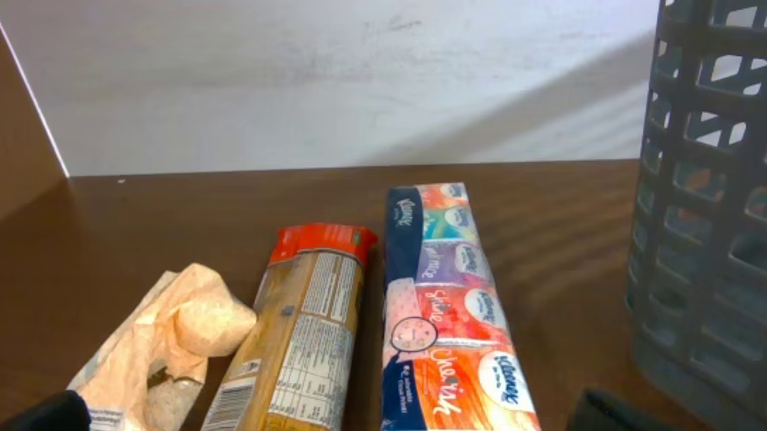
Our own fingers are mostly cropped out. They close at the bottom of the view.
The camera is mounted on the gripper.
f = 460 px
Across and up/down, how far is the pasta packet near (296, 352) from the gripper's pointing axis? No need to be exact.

The in-plane displacement from the gripper axis to the pasta packet near (296, 352) amounts to 31 mm to the left and 110 mm down.

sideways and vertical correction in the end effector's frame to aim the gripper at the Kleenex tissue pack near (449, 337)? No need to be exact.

The gripper should go 59 mm to the right and 83 mm down.

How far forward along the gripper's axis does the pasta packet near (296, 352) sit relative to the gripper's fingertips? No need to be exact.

Approx. 161 mm.

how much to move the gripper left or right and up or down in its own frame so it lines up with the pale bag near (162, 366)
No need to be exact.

The alignment correction needed for the pale bag near (162, 366) in the gripper frame is 124 mm to the left and 132 mm down.

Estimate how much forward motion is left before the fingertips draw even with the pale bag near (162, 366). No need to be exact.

It's 173 mm.

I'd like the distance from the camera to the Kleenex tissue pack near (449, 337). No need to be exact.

It's roughly 257 mm from the lens.

